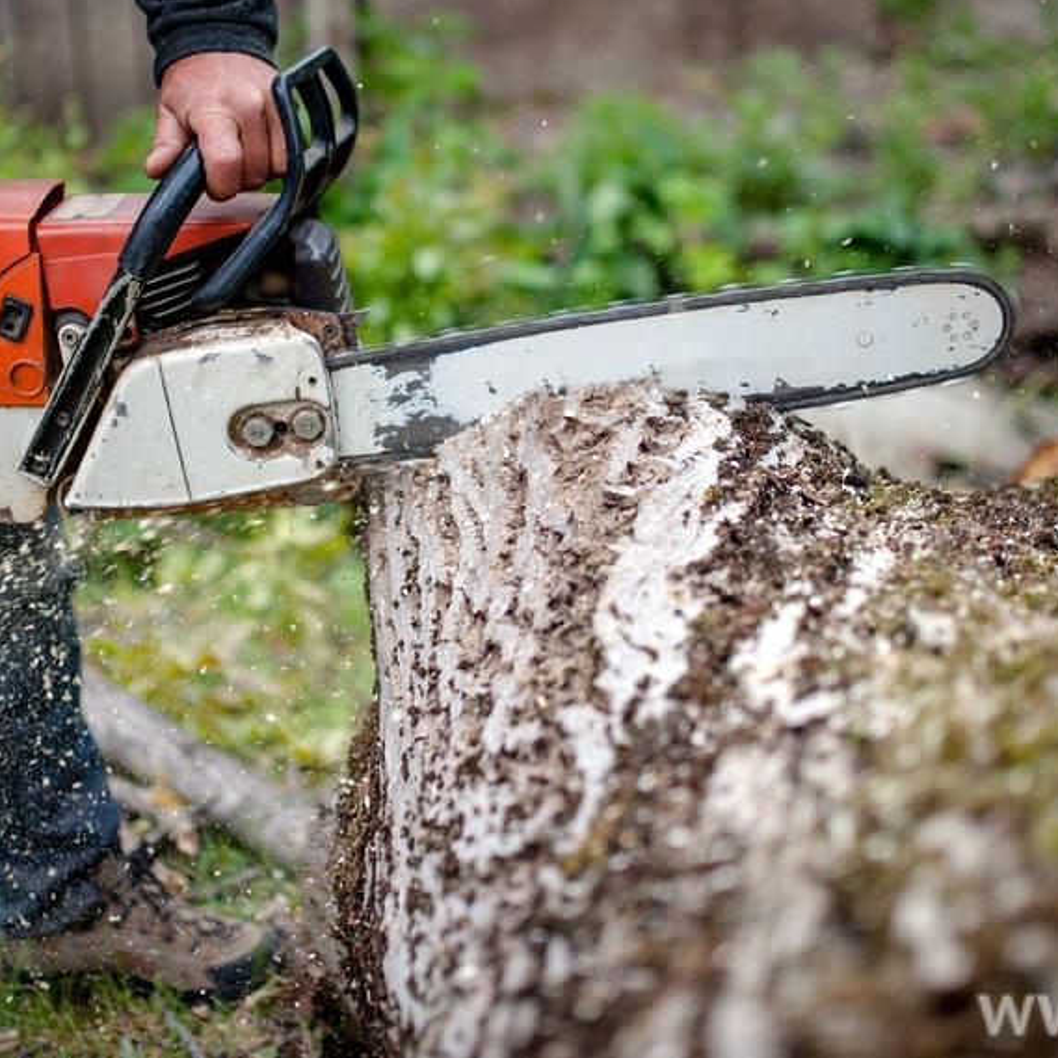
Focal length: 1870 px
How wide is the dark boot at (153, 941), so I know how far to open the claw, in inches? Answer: 4 in
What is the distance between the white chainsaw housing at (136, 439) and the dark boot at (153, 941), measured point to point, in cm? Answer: 52 cm
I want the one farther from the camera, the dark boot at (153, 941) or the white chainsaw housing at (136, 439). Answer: The dark boot
